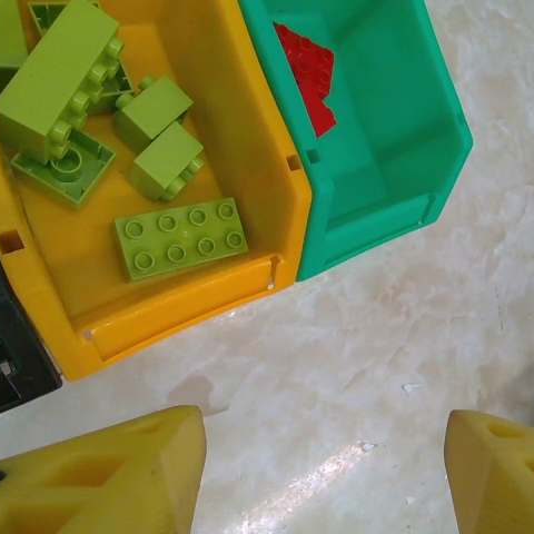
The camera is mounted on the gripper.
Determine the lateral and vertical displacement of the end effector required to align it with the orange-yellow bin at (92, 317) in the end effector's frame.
Shift 10.3 centimetres to the left and 3.1 centimetres down.
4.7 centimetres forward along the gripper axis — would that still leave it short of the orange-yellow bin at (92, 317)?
yes
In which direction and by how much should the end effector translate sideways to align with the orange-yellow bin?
10.3 centimetres to the left or so.
